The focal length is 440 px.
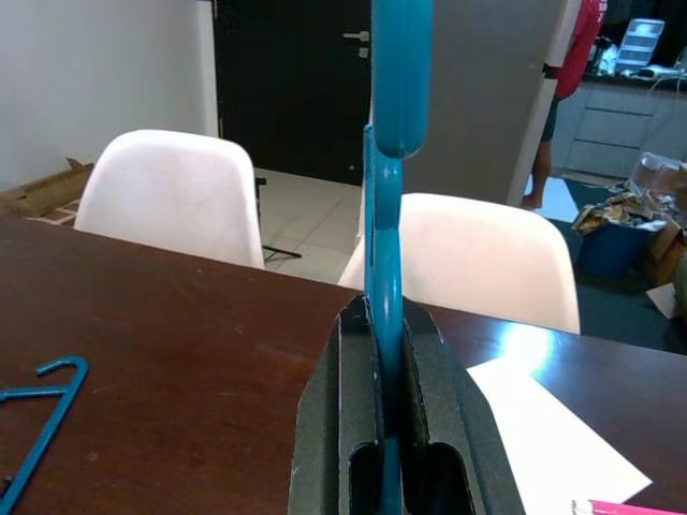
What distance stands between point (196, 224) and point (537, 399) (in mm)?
496

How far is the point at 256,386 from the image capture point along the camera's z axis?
1.087 feet

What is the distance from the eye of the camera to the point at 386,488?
78 mm

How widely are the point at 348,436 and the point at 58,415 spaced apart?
12.42 inches

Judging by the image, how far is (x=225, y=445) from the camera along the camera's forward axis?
0.28 metres

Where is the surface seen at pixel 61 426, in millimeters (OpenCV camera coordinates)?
(-184, 117, 285)

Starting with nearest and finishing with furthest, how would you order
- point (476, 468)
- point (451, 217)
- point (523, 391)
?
point (476, 468) < point (523, 391) < point (451, 217)

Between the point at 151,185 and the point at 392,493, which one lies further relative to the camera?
the point at 151,185

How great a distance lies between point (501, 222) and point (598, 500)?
0.37 metres

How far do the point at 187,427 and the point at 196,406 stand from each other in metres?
0.02

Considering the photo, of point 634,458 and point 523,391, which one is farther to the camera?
point 523,391

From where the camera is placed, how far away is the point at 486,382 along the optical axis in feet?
1.19

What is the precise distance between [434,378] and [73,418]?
305 millimetres

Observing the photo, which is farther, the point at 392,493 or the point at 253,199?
the point at 253,199

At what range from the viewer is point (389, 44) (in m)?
0.07

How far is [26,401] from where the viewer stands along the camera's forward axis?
31.1cm

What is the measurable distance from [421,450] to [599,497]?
0.929ft

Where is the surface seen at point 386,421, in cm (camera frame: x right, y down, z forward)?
(0.8, 3.2, 8.0)

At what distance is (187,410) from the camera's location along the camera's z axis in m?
0.31

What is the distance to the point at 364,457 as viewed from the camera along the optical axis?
0.212 feet

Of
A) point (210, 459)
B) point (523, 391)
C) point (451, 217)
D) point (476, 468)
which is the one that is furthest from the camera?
point (451, 217)

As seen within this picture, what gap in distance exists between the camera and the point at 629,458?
0.30 m

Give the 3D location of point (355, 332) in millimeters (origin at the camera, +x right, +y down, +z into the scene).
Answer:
(3, 16, 85)
